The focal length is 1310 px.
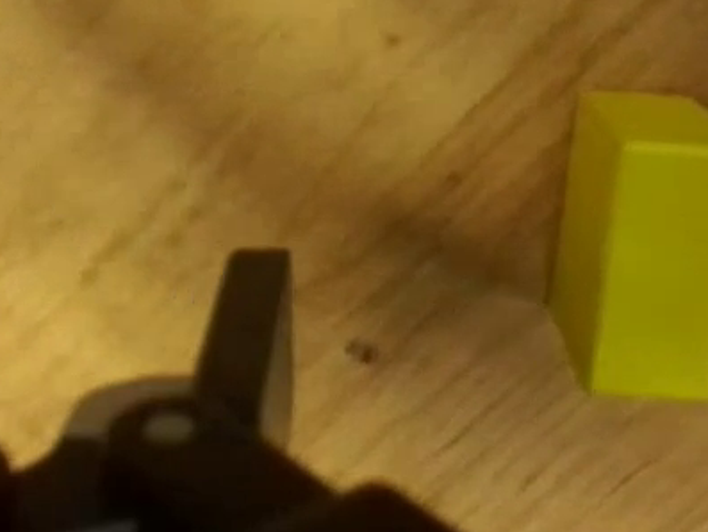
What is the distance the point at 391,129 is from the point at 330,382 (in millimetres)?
38

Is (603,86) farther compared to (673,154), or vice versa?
(603,86)

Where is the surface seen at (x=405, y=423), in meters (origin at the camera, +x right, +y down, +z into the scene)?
(0.008, 0.022, 0.190)

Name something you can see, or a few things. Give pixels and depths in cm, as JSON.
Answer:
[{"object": "yellow block", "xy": [653, 261], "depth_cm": 14.8}]

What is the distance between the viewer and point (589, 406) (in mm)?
190

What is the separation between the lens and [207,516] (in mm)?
105

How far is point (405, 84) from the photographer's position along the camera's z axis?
0.564 feet

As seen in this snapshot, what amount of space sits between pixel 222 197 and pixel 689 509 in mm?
83

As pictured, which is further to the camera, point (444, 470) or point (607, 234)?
point (444, 470)

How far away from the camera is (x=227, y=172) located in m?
0.176

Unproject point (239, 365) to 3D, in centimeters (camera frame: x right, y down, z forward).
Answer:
(-1.1, 0.9, 13.0)

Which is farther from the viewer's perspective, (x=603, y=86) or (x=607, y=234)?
(x=603, y=86)

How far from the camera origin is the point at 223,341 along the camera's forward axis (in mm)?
134

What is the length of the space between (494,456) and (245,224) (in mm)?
50

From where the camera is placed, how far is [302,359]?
0.611 feet

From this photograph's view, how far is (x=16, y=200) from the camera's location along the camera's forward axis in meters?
0.177

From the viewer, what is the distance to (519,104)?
17.3 centimetres

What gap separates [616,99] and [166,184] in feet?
0.199
